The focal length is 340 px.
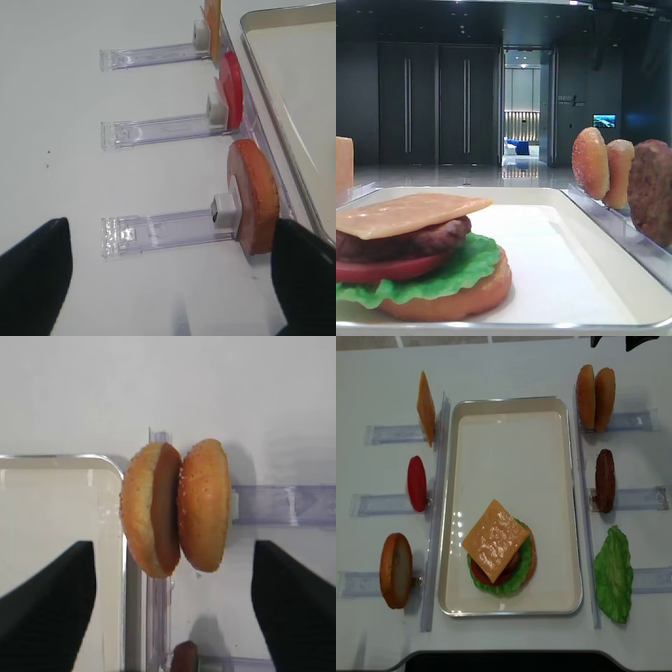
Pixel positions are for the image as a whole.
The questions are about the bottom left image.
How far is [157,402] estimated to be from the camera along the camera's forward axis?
307 mm

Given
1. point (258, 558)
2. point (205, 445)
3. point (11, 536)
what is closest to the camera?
point (258, 558)

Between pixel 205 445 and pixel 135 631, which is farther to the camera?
pixel 135 631

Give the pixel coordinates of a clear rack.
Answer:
(298,505)

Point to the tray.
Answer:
[124, 547]

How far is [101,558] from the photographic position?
0.318 m

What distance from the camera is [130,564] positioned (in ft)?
1.000

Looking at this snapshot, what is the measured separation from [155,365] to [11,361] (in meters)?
0.141

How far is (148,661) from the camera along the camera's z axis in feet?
1.027

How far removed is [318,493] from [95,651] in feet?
0.794

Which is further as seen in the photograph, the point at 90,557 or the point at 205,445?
the point at 205,445

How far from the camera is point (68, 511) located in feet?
1.059

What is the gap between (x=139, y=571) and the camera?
313 millimetres

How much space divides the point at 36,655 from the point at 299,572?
6.9cm

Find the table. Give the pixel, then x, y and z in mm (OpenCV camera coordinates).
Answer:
(284, 399), at (99, -89, 287)

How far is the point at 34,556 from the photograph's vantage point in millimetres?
329

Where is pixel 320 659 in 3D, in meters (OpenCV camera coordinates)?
(0.032, 0.032, 0.072)

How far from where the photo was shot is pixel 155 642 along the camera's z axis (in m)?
0.312

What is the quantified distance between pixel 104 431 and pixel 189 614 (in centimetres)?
18.4

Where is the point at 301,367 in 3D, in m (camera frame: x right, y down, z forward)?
(0.112, -0.115, 0.283)
